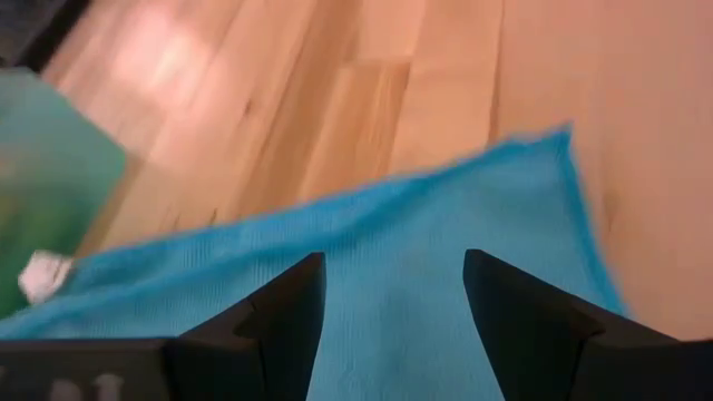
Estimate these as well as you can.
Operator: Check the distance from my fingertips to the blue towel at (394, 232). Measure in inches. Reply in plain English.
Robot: Straight-line range from the fingertips to the blue towel at (394, 232): 1.8 inches.
